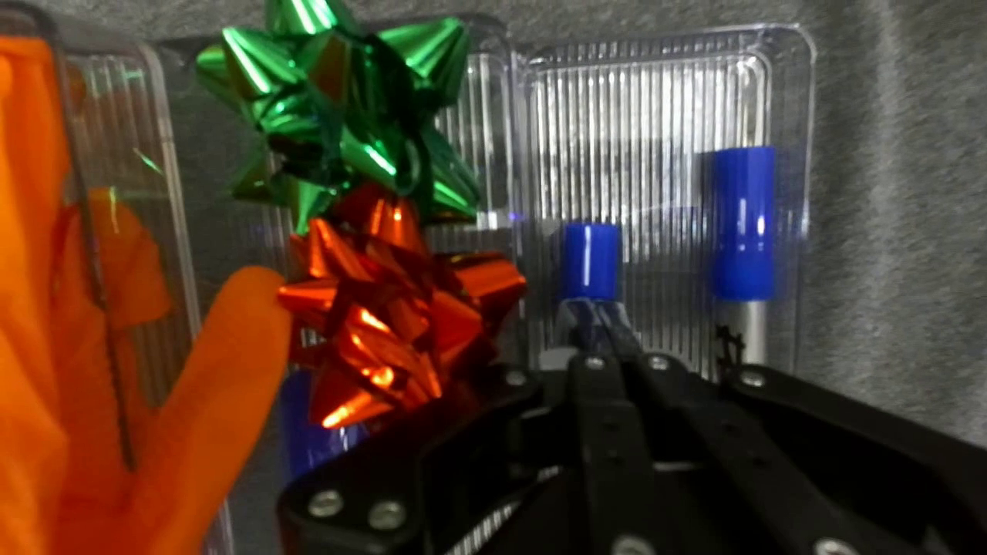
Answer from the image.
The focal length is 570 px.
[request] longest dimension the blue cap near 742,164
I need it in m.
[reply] 0.044
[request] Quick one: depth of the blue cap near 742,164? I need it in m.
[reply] 0.163
